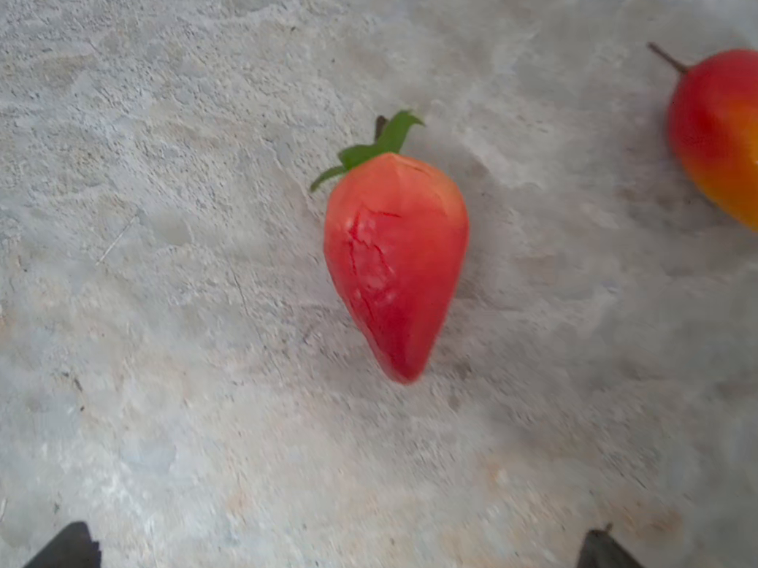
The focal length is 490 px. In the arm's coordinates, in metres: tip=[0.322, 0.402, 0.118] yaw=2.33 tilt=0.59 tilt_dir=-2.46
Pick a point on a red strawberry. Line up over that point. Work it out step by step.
Red strawberry: at (395, 217)
Going straight down, the gripper lands at: (341, 435)
Error right in the image ~ 0.015 m
Error up in the image ~ 0.070 m
Image right, in the arm's axes = (cos(yaw), sin(yaw)) = (cos(2.33), sin(2.33)) = (-0.688, 0.725)
Image up, in the arm's axes = (-sin(yaw), cos(yaw)) = (-0.725, -0.688)
Move = error right * image right + error up * image up = 0.015 * (-0.688, 0.725) + 0.070 * (-0.725, -0.688) = (-0.061, -0.037) m
New position = tip + move = (0.322, 0.402) + (-0.061, -0.037) = (0.261, 0.365) m
Distance to move = sqrt((-0.061)**2 + (-0.037)**2) = 0.071 m
Lined up before moving (within 0.02 m)? 0.071 >= 0.02, so no
